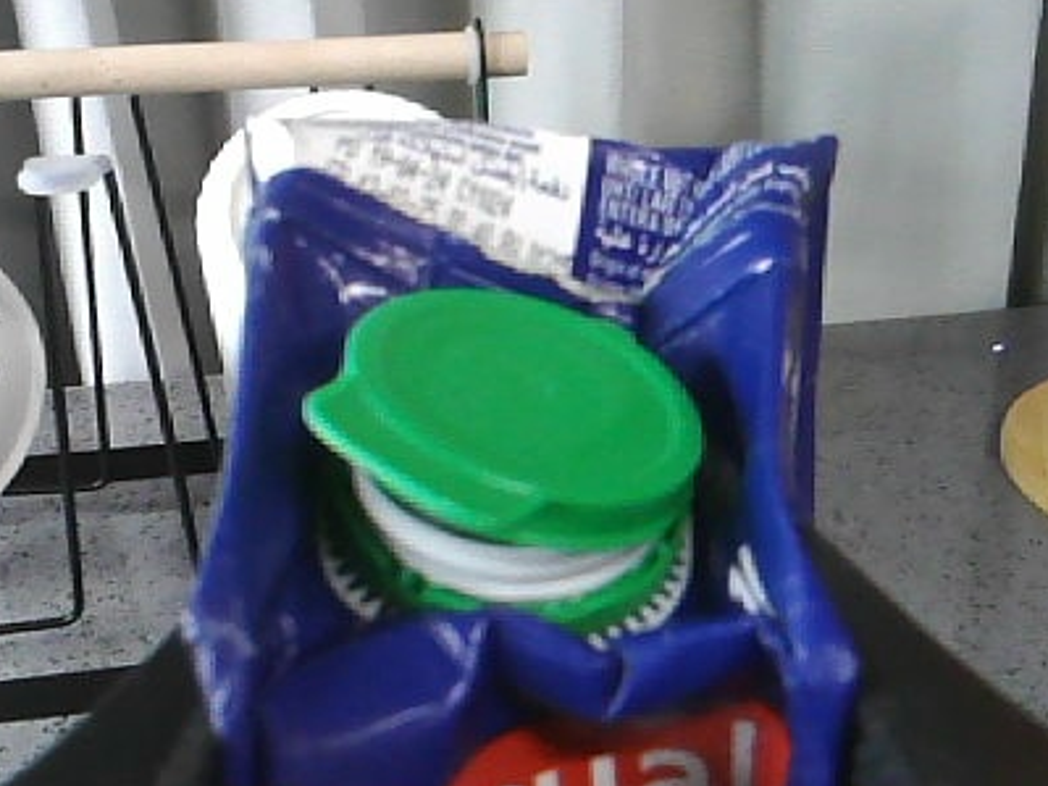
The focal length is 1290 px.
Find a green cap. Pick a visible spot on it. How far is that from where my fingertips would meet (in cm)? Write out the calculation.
Where the fingertips would meet: at (554, 665), depth ≈ 11.6 cm
Green cap: at (516, 416), depth ≈ 10.1 cm
Forward = object depth - fingertip depth = 10.1 - 11.6 = -1.5 cm
Right of the fingertips ≈ -0.3 cm
Down from the fingertips ≈ -2.4 cm
Straight-line distance = sqrt(forward^2 + right^2 + down^2) = sqrt((-1.5)^2 + (-0.3)^2 + (-2.4)^2) = 2.8 cm
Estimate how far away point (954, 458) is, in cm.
49.7
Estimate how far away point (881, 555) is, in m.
0.44
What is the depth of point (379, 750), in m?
0.08
